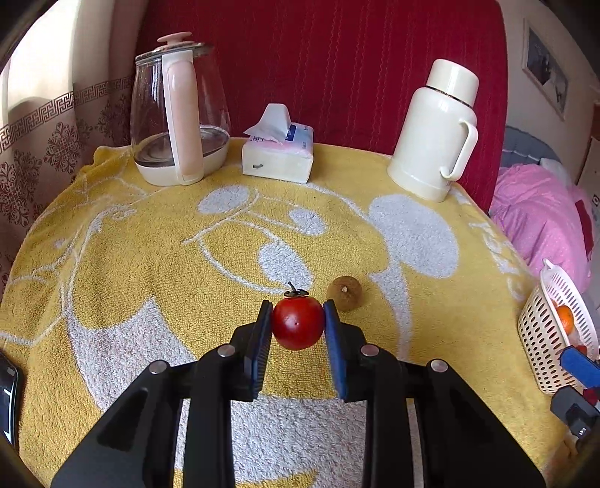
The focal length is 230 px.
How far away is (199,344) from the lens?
13.7 cm

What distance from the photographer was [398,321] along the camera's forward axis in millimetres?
171

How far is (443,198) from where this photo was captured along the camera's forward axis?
0.344 m

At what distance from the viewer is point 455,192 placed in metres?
0.388

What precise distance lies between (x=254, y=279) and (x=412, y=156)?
314mm

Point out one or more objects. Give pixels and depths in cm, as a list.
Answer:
- brown fruit (344,293): 16.1 cm
- yellow towel (150,232): 19.4 cm
- red tomato (297,327): 10.5 cm

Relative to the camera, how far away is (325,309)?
0.373 ft

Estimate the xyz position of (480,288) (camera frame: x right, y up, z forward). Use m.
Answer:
(0.217, -0.049, 0.207)

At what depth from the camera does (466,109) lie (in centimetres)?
23.3

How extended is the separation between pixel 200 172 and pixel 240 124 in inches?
22.31

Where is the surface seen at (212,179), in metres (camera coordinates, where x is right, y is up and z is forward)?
(-0.113, 0.090, 0.282)

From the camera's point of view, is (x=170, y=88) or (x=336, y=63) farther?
(x=336, y=63)

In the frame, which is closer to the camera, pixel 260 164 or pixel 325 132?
pixel 260 164

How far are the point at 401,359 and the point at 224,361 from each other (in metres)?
0.135

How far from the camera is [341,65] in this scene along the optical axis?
0.618m

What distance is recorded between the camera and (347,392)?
2.47 inches

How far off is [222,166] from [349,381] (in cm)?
31.7

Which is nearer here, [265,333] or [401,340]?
[265,333]
